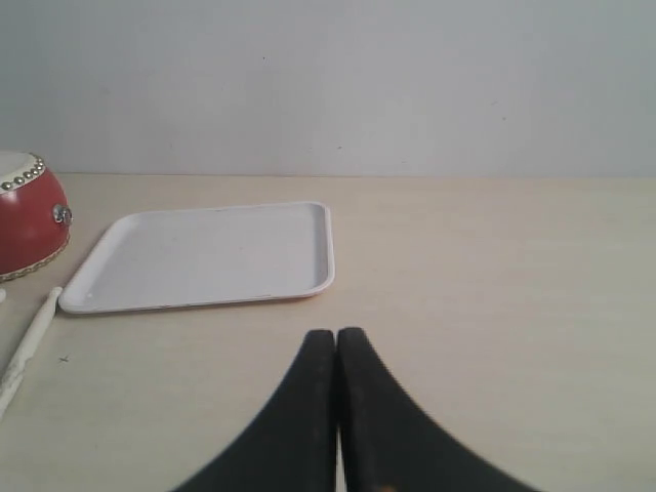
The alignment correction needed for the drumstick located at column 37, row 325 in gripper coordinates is 26 cm to the left and 17 cm down.
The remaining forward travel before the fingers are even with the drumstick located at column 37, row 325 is 30 cm.
